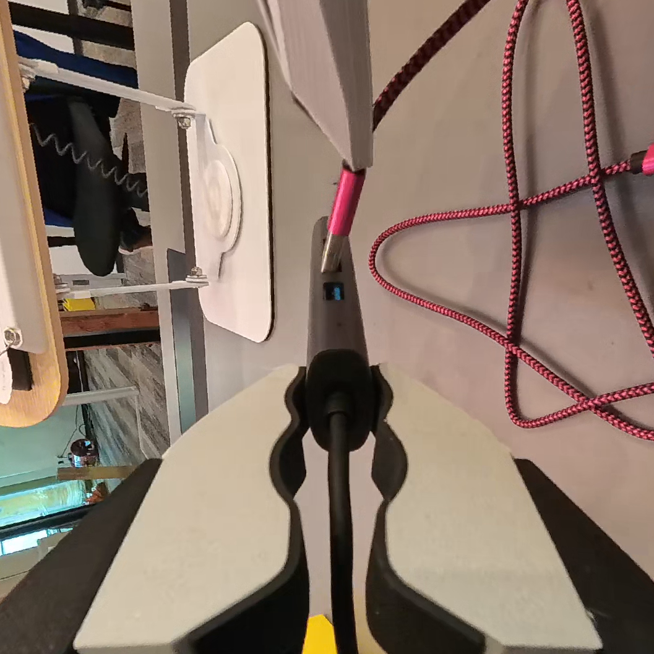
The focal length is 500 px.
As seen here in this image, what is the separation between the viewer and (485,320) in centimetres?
22.9

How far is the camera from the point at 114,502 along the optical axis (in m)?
0.08

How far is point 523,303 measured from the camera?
212mm

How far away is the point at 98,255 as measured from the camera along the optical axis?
1888mm

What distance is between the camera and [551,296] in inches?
7.87

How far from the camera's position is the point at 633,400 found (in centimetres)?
17.3

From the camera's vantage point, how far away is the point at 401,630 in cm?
6.3

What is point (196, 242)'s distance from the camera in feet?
1.76

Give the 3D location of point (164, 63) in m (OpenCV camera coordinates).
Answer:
(-0.162, -0.253, 0.566)

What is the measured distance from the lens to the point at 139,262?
3635 mm
